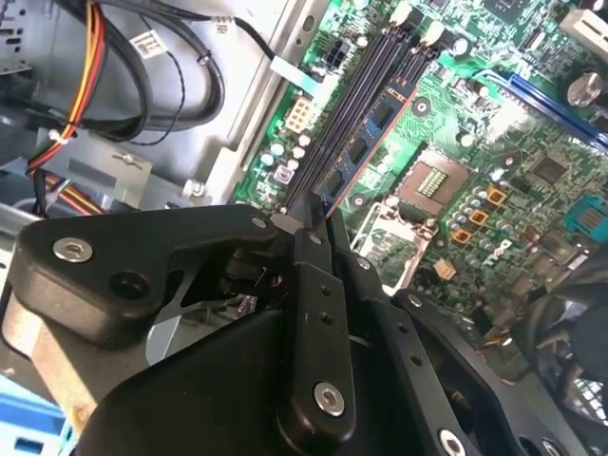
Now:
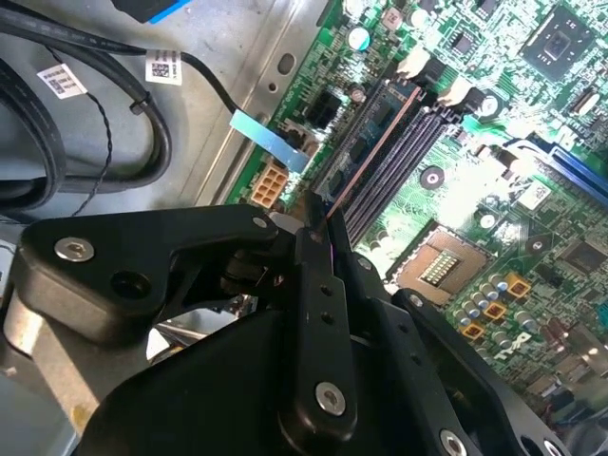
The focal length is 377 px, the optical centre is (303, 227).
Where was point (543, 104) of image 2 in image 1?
[503, 43]
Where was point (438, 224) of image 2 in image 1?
[428, 145]
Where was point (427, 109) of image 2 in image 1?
[413, 51]
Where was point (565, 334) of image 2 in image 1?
[537, 237]
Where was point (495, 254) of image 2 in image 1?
[476, 169]
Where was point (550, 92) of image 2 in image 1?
[508, 33]
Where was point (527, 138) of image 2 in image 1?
[491, 68]
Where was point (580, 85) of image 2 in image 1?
[531, 26]
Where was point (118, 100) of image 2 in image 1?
[188, 55]
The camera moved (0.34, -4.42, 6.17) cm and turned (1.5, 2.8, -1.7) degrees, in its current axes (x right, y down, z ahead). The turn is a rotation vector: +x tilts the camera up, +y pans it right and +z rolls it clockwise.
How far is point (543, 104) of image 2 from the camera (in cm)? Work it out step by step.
In image 1: (503, 43)
Lens distortion: small
With the camera's turn undone = (503, 43) rotated by (-1.5, -2.8, 1.7) degrees = (483, 65)
Parallax in x = 483 - 543 = -60 px
Pixels from centre = 483 - 303 = 180 px
Depth = (focal length * move right - pixels from centre * move ahead) / parallax = (377 * 0.34 - 180 * 6.17) / (-60) = (128.18 - 1110.6) / (-60) = -982.42 / (-60) = 16.4 cm
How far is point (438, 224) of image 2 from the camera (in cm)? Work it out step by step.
In image 1: (428, 145)
Lens distortion: small
With the camera's turn undone = (428, 145) rotated by (-1.5, -2.8, 1.7) degrees = (409, 160)
Parallax in y = 160 - 224 = -64 px
Pixels from centre = 160 - 227 = -67 px
Depth = (focal length * move down - pixels from centre * move ahead) / parallax = (377 * (-4.42) - (-67) * 6.17) / (-64) = (-1666.34 - (-413.39)) / (-64) = -1252.95 / (-64) = 19.6 cm
